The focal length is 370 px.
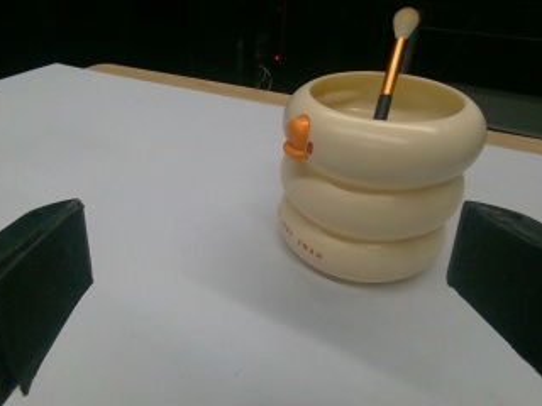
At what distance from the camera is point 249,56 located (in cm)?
186.6

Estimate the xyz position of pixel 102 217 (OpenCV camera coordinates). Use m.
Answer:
(-0.126, 0.011, 0.265)

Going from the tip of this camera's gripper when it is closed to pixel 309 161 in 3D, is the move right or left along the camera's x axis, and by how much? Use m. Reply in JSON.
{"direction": "right", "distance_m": 0.020}

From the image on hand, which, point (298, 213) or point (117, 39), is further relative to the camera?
point (117, 39)

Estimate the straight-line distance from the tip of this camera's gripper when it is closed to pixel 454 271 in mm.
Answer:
51

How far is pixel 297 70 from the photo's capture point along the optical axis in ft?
6.36

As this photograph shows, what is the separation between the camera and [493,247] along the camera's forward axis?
0.08 m

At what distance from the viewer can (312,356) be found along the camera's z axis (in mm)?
182

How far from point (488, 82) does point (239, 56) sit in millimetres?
1000

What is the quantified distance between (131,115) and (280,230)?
26.8 cm

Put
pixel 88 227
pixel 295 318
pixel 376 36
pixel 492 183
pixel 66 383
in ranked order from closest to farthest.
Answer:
pixel 66 383 < pixel 295 318 < pixel 88 227 < pixel 492 183 < pixel 376 36

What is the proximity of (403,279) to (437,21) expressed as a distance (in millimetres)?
1521

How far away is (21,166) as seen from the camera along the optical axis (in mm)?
321

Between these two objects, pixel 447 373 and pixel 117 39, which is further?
pixel 117 39

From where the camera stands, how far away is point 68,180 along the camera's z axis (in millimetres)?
305

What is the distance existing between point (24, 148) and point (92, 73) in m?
0.25

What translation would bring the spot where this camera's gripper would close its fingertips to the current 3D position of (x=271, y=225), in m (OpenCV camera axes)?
(0.001, 0.010, 0.151)

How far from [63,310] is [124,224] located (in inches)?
7.71

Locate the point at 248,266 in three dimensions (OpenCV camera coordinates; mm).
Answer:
(-15, 40, 230)

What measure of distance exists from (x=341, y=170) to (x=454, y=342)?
0.345 ft

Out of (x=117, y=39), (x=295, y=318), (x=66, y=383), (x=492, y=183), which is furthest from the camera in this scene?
(x=117, y=39)

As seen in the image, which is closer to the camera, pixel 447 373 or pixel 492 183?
pixel 447 373

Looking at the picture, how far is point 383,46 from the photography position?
1.73m

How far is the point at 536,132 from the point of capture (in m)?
1.50

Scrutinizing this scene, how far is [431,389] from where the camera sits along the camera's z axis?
0.17 meters

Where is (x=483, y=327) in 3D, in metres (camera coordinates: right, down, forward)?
(0.110, 0.065, 0.201)

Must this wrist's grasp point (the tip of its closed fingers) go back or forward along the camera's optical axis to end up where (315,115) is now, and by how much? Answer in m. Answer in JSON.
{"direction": "forward", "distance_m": 0.069}
